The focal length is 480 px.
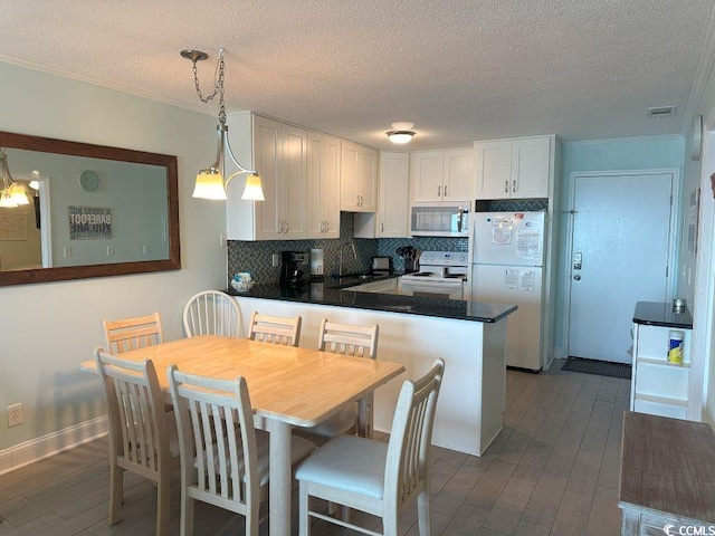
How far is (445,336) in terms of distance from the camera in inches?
121

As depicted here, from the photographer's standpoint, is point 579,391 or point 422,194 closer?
point 579,391

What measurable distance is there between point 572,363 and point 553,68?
332 centimetres

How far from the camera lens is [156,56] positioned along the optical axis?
8.58 feet

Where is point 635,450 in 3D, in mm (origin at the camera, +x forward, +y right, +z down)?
(1600, 921, 606)

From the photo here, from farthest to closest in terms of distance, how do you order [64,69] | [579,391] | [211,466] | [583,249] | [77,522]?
1. [583,249]
2. [579,391]
3. [64,69]
4. [77,522]
5. [211,466]

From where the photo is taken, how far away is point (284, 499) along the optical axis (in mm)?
1863

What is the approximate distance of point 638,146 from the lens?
4.68m

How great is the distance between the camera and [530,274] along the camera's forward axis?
4.64 m

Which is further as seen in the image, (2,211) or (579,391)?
(579,391)

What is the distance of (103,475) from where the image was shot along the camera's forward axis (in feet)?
9.00

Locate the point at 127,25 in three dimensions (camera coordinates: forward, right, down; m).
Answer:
(2.22, -1.06, -1.12)

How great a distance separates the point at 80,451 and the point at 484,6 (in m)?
3.35

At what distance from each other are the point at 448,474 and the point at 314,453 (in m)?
1.12

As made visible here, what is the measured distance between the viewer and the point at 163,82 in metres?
3.08

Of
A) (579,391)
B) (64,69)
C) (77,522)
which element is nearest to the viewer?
(77,522)

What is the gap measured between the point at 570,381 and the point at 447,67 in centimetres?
314

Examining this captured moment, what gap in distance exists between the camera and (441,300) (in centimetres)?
352

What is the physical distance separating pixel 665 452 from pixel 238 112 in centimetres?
352

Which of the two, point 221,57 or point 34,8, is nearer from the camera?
point 34,8

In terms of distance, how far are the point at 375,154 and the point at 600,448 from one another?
374 cm

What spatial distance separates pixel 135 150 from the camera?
332cm

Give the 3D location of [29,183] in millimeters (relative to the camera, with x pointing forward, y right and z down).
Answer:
(2770, -1884, -485)
